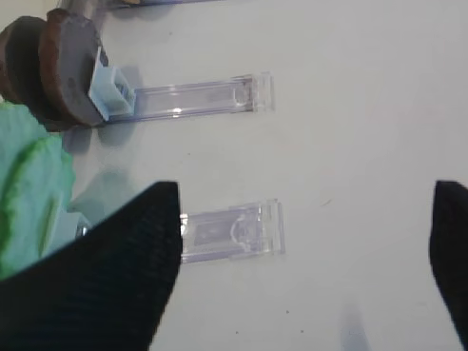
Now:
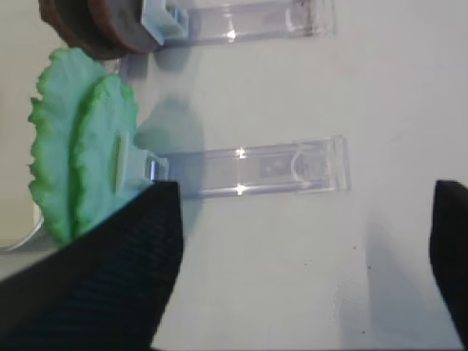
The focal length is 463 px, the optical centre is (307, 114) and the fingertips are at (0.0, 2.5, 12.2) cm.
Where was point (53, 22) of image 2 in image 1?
[2, 88]
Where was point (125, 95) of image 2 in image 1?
[64, 160]
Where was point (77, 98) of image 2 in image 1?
[18, 148]
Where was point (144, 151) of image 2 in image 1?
[76, 215]
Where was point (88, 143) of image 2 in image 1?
[22, 189]
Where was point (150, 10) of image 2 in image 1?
[99, 84]
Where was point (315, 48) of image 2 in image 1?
[254, 122]
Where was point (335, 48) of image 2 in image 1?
[273, 121]
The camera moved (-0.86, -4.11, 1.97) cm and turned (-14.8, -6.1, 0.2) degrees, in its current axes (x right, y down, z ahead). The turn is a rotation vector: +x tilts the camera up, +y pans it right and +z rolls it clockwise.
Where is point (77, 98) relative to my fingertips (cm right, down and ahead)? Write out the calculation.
Match in image 1: (18, 148)
Lens distortion: small
Corrected for the turn = (18, 148) rotated by (14.8, 6.1, -0.2) degrees = (79, 30)
Shift in y = 30 - 98 = -68 px
Pixels from centre = 30 - 114 = -84 px
Depth = (focal length × move down - pixels from centre × move ahead) / shift = (463 × (-4.11) - (-84) × 1.97) / (-68) = (-1902.93 - (-165.48)) / (-68) = -1737.45 / (-68) = 25.6 cm
Right of the camera = (x - centre x) × depth / focal length = (77 - 307) × 25.6 / 463 = -12.7 cm
Down from the camera = (y - centre y) × depth / focal length = (98 - 114) × 25.6 / 463 = -0.9 cm
Offset = (right, down, depth) - fingertips = (-12.7, -0.9, 25.6) - (0.0, 2.5, 12.2) = (-12.7, -3.4, 13.4) cm
Is that point where the fingertips would close? no
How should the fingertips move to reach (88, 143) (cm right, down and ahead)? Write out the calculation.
Match in image 1: (22, 189)
Lens distortion: small
Corrected for the turn = (22, 189) rotated by (14.8, 6.1, -0.2) degrees = (88, 69)
Shift in y = 69 - 143 = -74 px
Pixels from centre = 69 - 114 = -45 px
Depth = (focal length × move down - pixels from centre × move ahead) / shift = (463 × (-4.11) - (-45) × 1.97) / (-74) = (-1902.93 - (-88.65)) / (-74) = -1814.28 / (-74) = 24.5 cm
Right of the camera ≈ -11.4 cm
Down from the camera ≈ 1.5 cm
Offset = (right, down, depth) - fingertips = (-11.4, 1.5, 24.5) - (0.0, 2.5, 12.2) = (-11.4, -1.0, 12.3) cm
Is that point where the fingertips would close? no
